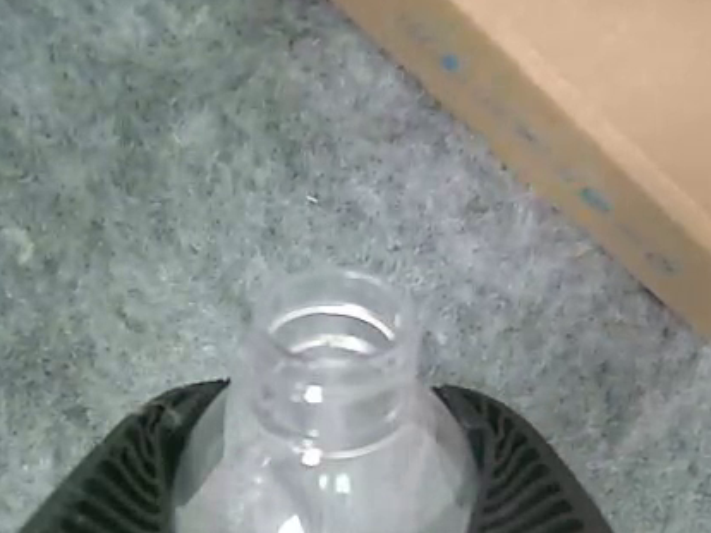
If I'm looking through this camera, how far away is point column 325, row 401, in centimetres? 10.8
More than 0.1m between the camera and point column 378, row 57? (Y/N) Y.
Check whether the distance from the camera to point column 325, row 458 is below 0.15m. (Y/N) Y.
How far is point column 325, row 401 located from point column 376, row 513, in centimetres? 1.7
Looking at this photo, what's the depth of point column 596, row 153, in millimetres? 151
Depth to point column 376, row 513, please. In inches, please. 4.2
